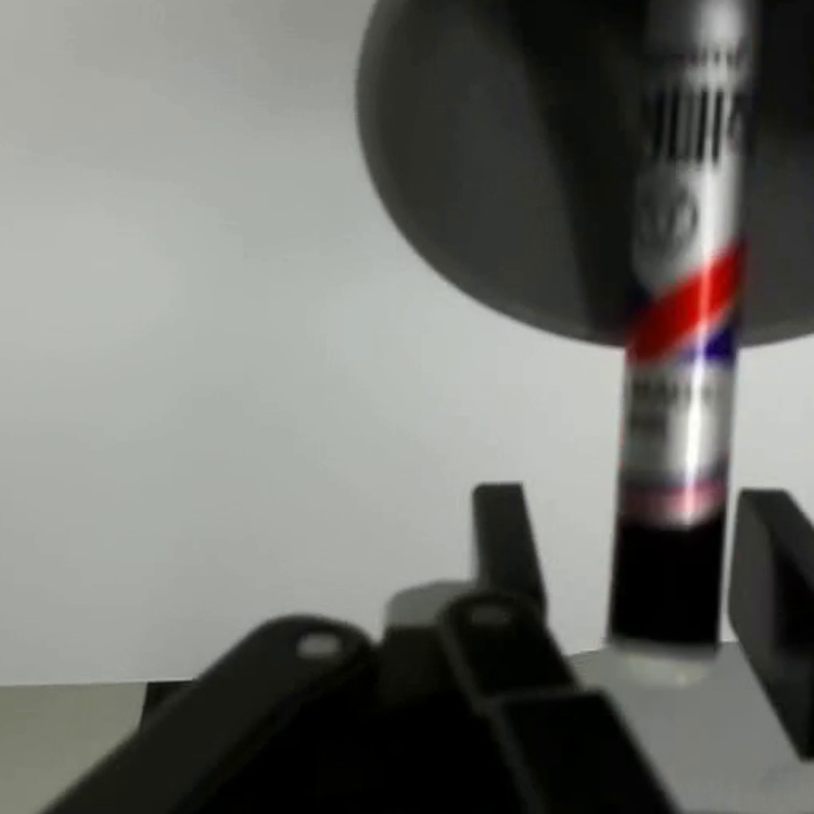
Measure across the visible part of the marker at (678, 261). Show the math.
Actual size ≈ 1.6 cm
Opposite edges: (631, 259), (744, 266)
Apparent size = √((744 − 631)² + (266 − 259)²) = 113 px
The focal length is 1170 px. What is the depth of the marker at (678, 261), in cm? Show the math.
Distance = focal length × actual size / apparent size = 1170 × 1.6 / 113 = 16.6 cm
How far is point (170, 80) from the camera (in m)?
0.300
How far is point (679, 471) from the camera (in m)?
0.166
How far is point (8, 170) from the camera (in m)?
0.331
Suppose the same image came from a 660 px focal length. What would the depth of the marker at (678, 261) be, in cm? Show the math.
Distance = focal length × actual size / apparent size = 660 × 1.6 / 113 = 9.3 cm
